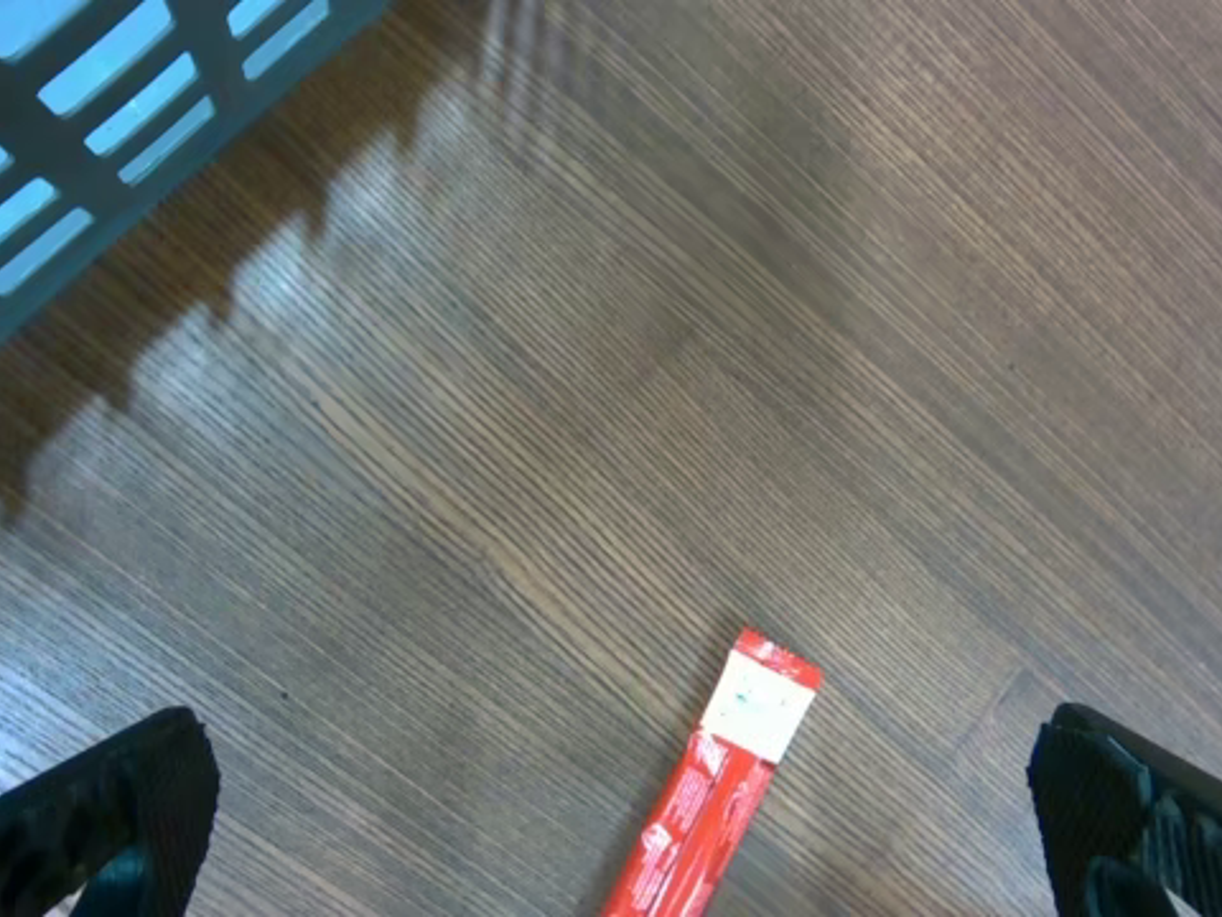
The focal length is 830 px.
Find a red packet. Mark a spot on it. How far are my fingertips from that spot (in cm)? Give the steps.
Where the fingertips would meet: pixel (619, 753), depth ≈ 9.5 cm
Red packet: pixel (770, 678), depth ≈ 25.9 cm
Forward = object depth − fingertip depth = 25.9 − 9.5 = 16.4 cm
Right of the fingertips ≈ 4.6 cm
Down from the fingertips ≈ 3.4 cm
Straight-line distance = √(forward² + right² + down²) = √(16.4² + 4.6² + 3.4²) = 17.4 cm
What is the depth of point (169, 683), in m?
0.228
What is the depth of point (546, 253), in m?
0.256
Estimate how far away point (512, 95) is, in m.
0.256
